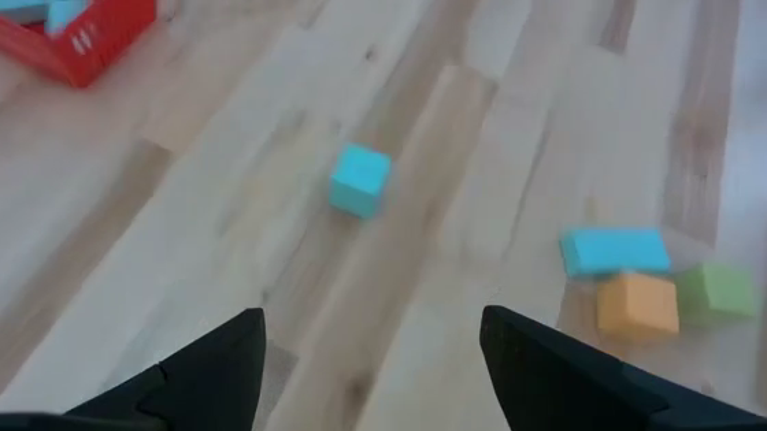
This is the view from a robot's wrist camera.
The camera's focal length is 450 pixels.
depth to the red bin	28.2 cm
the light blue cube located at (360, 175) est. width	3.1 cm
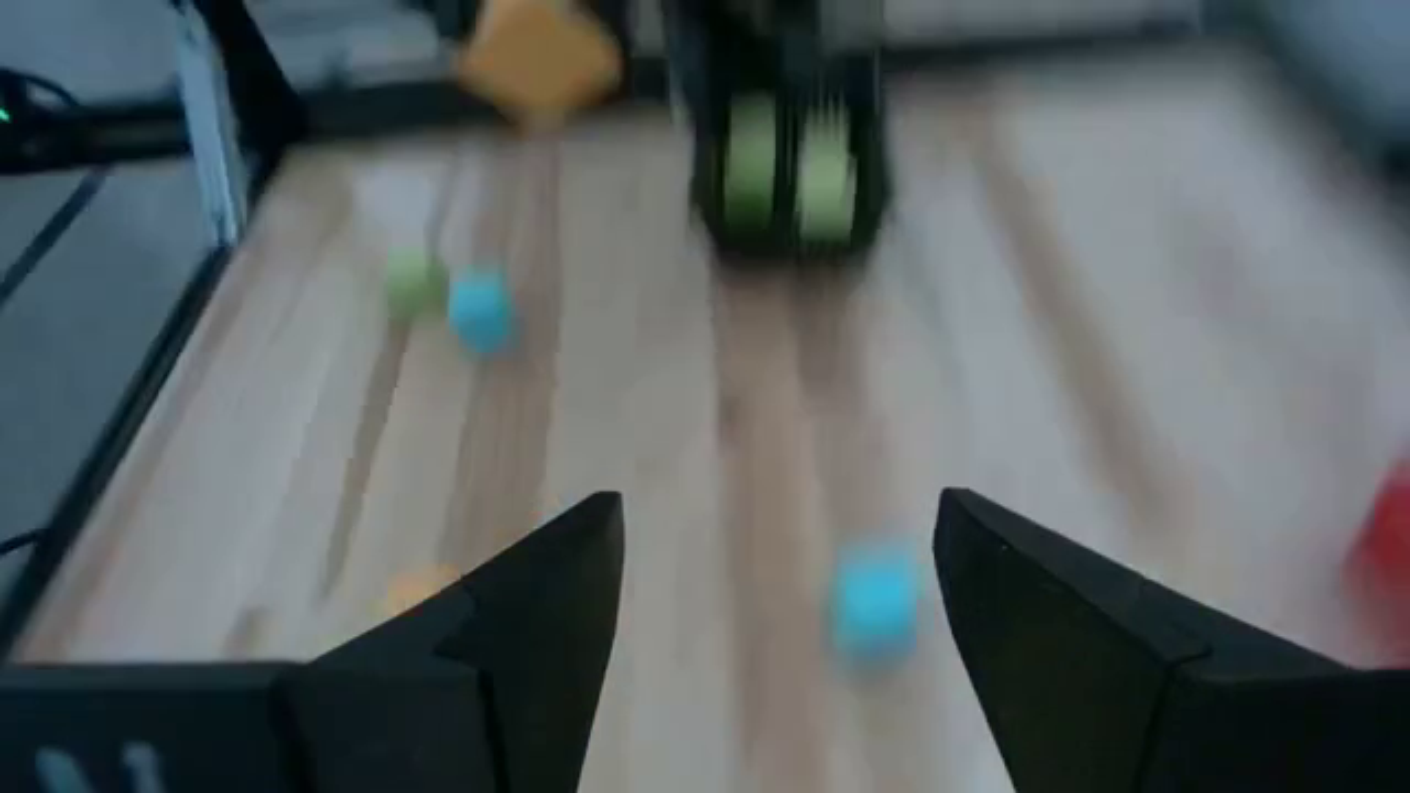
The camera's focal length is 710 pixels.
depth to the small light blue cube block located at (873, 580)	27.7 cm
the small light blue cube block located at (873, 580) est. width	3.2 cm
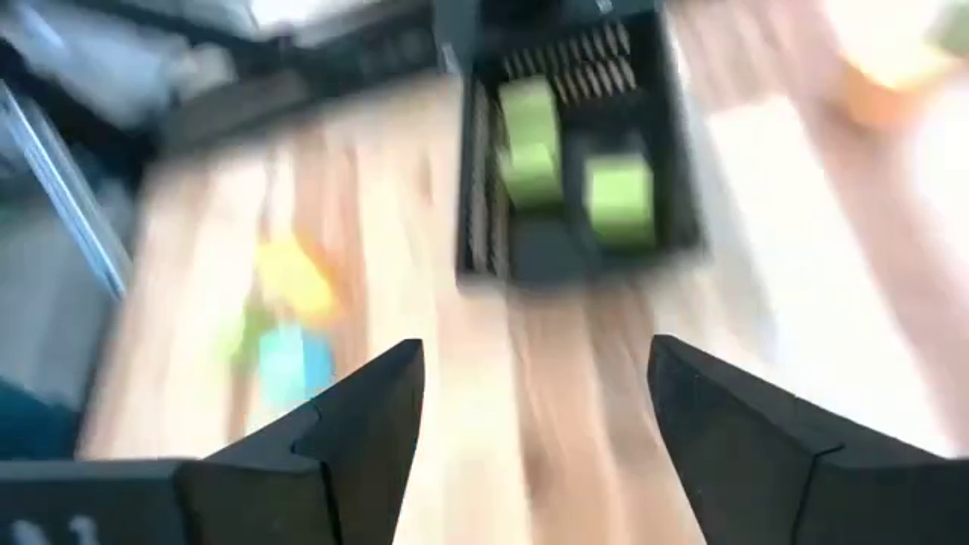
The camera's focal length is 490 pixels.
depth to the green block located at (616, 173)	24.3 cm
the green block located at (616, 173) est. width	3.2 cm
